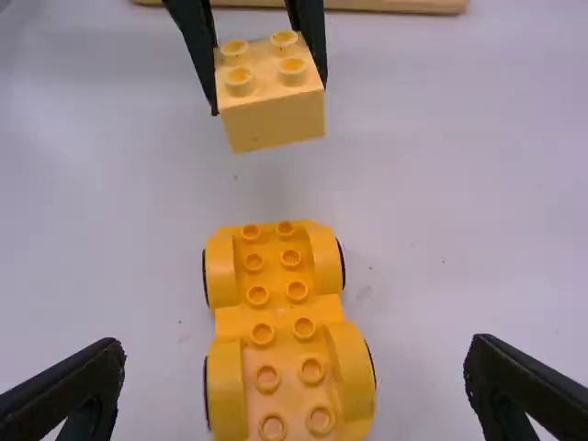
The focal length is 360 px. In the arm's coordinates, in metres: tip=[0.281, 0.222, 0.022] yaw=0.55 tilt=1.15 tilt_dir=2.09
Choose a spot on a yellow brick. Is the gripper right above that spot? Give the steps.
Yellow brick: pixel (270, 91)
Spot straight below the gripper: (291, 396)
Offset right in the picture ≈ -0.010 m
Offset up in the picture ≈ 0.065 m
Picture right, in the arm's axes = (cos(yaw), sin(yaw)) = (cos(0.55), sin(0.55)) = (0.853, 0.523)
Picture up, in the arm's axes = (-sin(yaw), cos(yaw)) = (-0.523, 0.853)
Move = offset right · picture right + offset up · picture up = -0.010 · (0.853, 0.523) + 0.065 · (-0.523, 0.853) = (-0.043, 0.050) m
Goal = tip + move = (0.281, 0.222) + (-0.043, 0.050) = (0.238, 0.272) m
Distance to move = √((-0.043)² + 0.050²) = 0.066 m
Lined up (within 0.02 m)? 0.066 ≥ 0.02, so no
